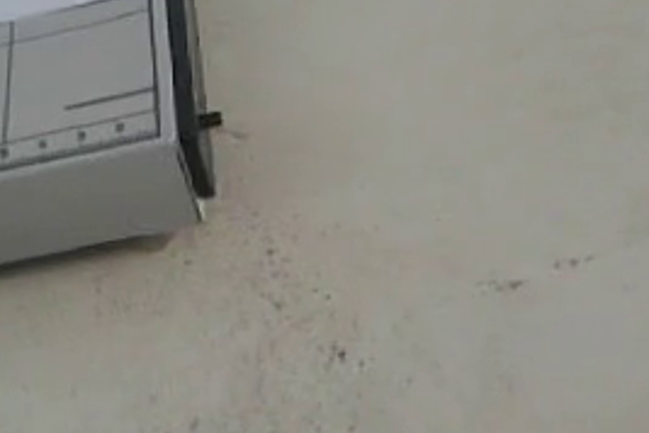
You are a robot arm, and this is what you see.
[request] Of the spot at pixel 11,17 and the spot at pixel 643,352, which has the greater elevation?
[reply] The spot at pixel 11,17 is higher.
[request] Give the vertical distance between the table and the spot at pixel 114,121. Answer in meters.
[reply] Its height is 0.04 metres.
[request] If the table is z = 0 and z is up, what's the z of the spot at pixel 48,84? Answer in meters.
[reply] Its height is 0.04 metres.
